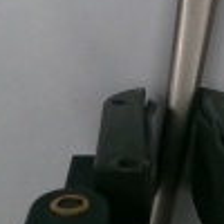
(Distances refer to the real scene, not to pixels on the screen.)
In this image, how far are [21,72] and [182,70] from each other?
35mm

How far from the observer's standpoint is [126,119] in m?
0.082

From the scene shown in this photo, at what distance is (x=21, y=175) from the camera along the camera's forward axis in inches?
4.29

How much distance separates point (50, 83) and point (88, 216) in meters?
0.046

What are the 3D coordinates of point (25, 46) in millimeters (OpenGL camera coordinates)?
(-19, 14, -105)

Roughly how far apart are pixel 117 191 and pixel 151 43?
0.042m

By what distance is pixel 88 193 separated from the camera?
0.070 meters

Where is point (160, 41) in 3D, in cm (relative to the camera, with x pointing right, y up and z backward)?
(1.0, 1.5, -10.3)

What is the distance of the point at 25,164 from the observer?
0.108m

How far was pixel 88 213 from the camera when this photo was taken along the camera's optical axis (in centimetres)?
6.6

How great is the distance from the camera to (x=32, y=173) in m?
0.109

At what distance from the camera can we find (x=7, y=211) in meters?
0.110

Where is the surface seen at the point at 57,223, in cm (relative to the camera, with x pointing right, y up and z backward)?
(-0.7, -1.5, -6.5)

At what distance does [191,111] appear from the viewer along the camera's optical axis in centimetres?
9.1

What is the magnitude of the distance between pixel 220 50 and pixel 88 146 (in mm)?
35

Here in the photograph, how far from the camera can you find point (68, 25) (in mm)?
104

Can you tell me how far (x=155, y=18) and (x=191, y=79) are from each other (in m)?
0.016

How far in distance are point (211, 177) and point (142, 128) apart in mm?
14
